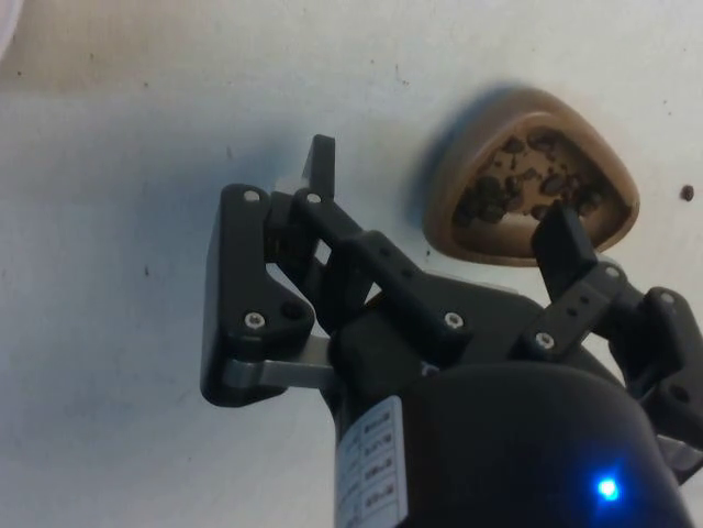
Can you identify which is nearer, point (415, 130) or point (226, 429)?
point (415, 130)

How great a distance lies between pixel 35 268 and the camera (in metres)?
0.289

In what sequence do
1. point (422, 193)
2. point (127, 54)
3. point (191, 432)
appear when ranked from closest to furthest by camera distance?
point (127, 54)
point (422, 193)
point (191, 432)

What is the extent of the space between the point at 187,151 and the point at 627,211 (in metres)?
0.186

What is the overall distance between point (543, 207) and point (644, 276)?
0.273 feet

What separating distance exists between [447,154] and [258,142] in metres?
0.077

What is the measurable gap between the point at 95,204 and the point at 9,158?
34mm

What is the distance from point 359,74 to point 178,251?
0.362ft

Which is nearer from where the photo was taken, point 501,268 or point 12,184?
point 12,184

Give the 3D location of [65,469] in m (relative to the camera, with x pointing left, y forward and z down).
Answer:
(0.161, 0.375, 0.108)

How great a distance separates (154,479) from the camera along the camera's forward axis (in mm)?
391

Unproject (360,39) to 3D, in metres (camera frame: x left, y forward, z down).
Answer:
(-0.002, 0.245, -0.086)

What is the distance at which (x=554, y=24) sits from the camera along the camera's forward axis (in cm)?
25.2

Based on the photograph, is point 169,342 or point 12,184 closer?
point 12,184

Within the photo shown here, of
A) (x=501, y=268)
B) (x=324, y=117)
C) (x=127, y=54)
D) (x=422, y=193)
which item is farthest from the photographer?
(x=501, y=268)

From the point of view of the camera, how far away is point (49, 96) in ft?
0.800

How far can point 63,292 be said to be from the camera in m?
0.299

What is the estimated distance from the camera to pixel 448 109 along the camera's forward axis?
267 millimetres

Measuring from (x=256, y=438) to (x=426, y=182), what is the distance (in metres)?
0.184

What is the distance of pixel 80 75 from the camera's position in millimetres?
241

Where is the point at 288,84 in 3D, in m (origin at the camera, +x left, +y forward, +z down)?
(0.025, 0.252, -0.072)

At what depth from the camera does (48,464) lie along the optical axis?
1.215 feet

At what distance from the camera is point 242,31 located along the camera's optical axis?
238 millimetres
